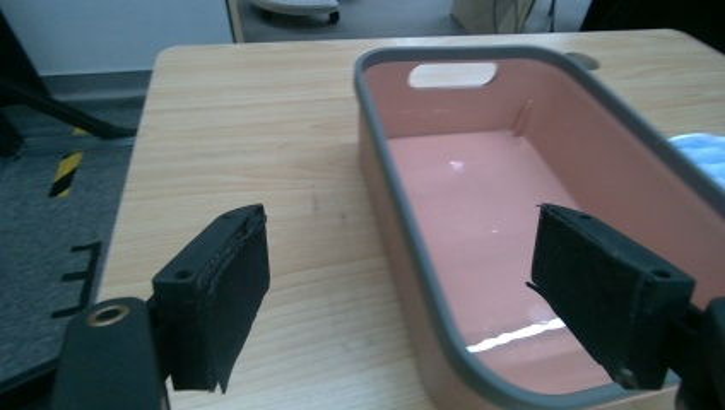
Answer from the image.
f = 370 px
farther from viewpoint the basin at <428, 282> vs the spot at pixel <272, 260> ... The spot at pixel <272, 260>
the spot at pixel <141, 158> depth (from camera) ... 0.32 m
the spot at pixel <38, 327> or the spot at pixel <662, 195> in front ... The spot at pixel <662, 195>
